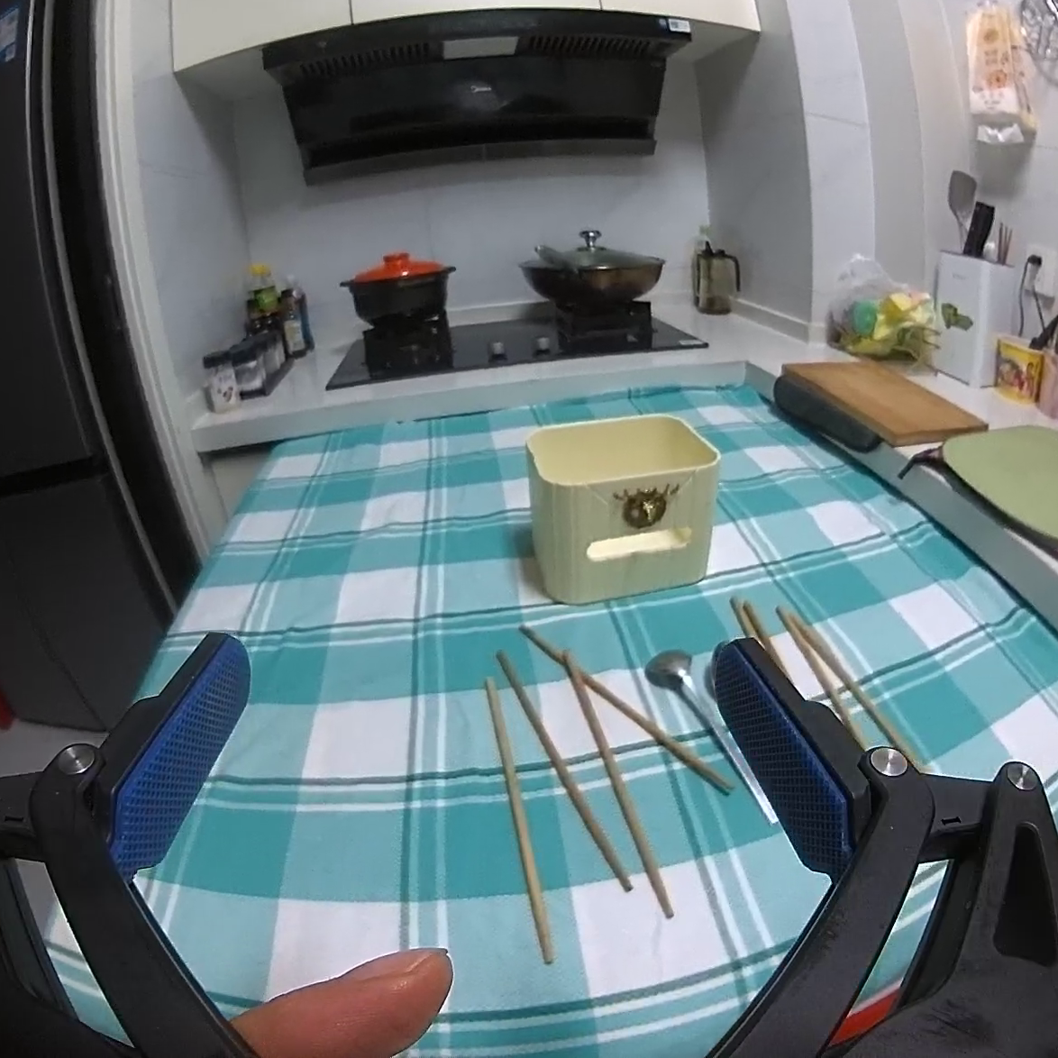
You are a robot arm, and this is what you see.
The width across the cream utensil box at column 621, row 494 works out to 16.1 centimeters.
By my estimate, the cream utensil box at column 621, row 494 is 43.8 centimeters from the camera.
